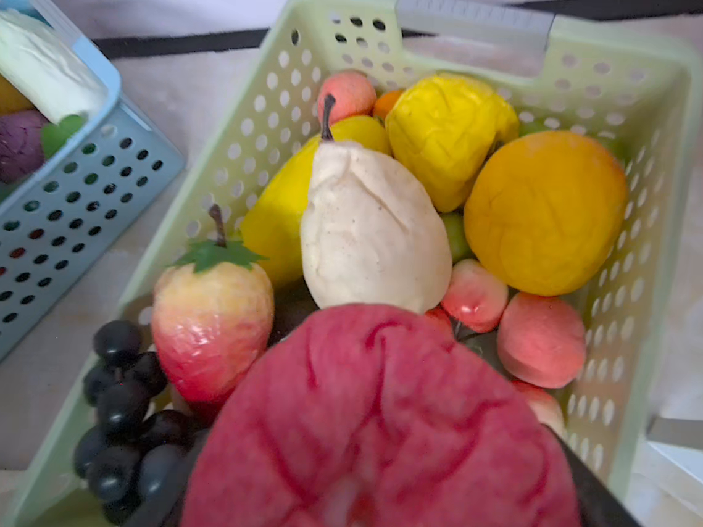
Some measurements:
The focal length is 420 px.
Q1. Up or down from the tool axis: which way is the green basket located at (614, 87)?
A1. Shift up.

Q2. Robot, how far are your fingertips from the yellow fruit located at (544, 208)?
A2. About 12.0 centimeters.

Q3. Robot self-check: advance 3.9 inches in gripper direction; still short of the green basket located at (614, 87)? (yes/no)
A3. yes

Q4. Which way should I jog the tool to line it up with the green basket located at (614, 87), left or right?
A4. Pretty sure it's right.

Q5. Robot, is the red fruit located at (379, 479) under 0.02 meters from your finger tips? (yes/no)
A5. no

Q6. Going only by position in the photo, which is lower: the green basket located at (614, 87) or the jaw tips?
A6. In the photo, the jaw tips appear lower than the green basket located at (614, 87).

